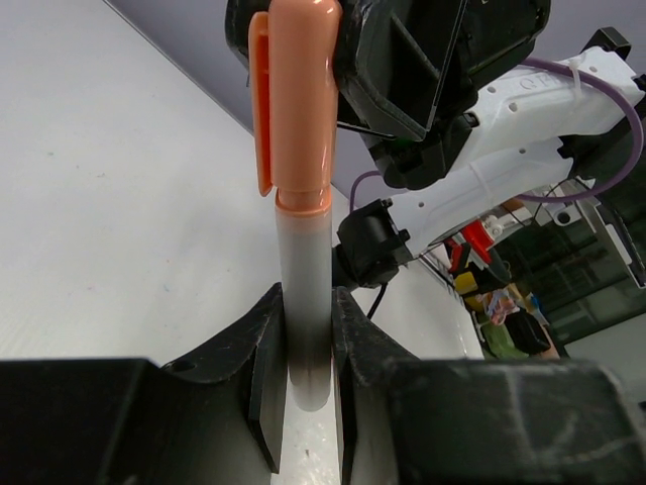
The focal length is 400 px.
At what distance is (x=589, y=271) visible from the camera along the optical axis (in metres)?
3.903

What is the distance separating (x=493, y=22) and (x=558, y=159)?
23.9cm

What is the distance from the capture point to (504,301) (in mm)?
2892

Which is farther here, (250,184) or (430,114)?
(250,184)

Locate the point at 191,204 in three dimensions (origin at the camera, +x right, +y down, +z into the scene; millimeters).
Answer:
(-149, -48, 437)

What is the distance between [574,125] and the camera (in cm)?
35.5

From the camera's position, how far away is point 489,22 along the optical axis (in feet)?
0.705

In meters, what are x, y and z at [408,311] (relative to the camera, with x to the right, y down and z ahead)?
(0.154, 0.119, 0.740)

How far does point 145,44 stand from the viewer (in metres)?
0.533

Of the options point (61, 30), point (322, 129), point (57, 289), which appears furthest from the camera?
point (61, 30)

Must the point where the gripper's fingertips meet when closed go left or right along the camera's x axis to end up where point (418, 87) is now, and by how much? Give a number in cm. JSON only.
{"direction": "right", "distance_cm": 3.9}

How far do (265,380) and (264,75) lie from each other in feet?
0.196

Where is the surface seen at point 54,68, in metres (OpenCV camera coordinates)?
(-0.266, -0.176, 0.382)

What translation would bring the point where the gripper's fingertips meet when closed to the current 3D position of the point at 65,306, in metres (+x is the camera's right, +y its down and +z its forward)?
(-0.178, 0.025, 0.126)

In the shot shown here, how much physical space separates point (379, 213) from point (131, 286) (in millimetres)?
269

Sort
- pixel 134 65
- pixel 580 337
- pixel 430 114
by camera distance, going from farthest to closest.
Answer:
pixel 580 337
pixel 134 65
pixel 430 114

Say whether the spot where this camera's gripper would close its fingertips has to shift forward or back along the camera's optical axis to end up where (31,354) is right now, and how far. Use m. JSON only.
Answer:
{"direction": "forward", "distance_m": 0.096}

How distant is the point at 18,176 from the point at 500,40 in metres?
0.349

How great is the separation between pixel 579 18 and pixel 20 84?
715mm

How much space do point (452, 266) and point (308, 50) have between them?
1.032 meters

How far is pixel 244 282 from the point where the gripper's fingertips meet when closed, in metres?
0.302

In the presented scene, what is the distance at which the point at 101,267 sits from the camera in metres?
0.313

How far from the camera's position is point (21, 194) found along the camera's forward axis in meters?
0.294

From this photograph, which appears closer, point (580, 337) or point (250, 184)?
point (250, 184)

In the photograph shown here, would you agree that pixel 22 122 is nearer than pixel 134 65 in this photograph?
Yes

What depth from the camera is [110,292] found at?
0.309m

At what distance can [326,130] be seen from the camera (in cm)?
8.5
